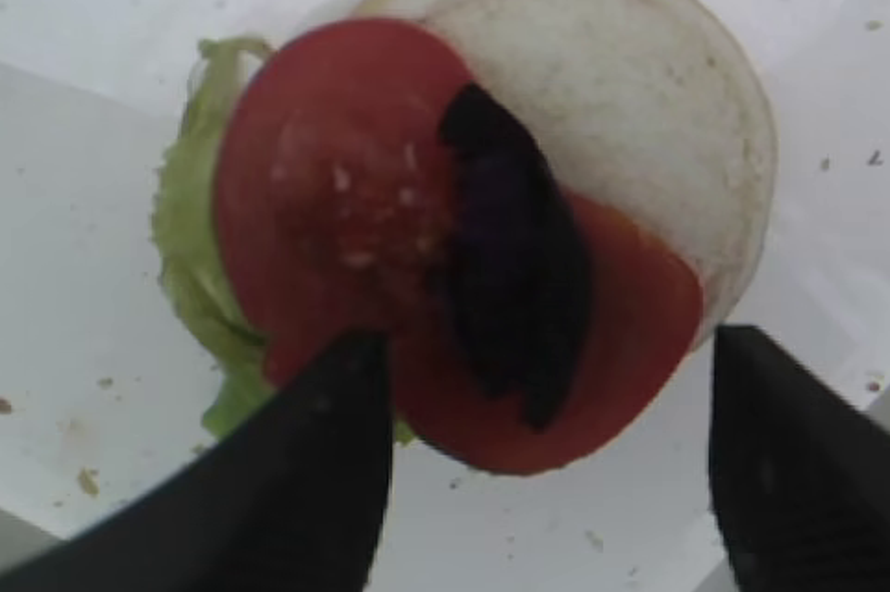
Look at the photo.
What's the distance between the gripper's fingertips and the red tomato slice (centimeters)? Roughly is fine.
Roughly 5cm.
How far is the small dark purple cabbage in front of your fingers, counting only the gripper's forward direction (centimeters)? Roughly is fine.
Roughly 2cm.
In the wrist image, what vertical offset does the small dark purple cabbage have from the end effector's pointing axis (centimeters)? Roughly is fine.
Up by 1cm.
